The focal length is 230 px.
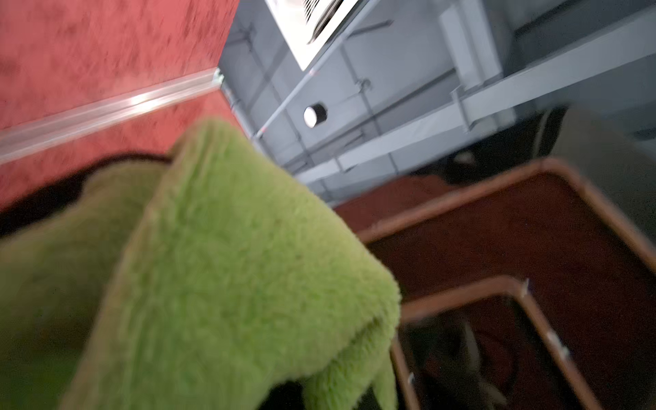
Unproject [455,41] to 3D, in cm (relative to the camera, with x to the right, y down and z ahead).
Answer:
(83.3, -97.6, 147.4)

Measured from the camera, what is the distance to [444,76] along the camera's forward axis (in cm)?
201.1

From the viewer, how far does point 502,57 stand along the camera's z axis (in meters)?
1.418

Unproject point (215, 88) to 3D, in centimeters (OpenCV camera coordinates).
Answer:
(-33.6, -33.0, 70.4)

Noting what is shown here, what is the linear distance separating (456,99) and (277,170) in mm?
1822

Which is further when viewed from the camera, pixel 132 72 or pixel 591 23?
pixel 591 23

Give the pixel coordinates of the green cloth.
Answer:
(230, 248)

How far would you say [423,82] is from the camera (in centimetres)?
214.1

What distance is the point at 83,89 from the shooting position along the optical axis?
462 millimetres

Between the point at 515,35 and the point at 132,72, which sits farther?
the point at 515,35

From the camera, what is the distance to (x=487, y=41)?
54.26 inches

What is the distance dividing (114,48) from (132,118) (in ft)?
0.739

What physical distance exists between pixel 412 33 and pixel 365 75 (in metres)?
0.591

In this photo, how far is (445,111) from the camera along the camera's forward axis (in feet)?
5.498

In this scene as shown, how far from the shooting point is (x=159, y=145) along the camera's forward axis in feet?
2.030

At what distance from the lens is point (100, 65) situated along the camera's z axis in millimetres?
428

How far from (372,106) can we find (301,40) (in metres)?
1.085
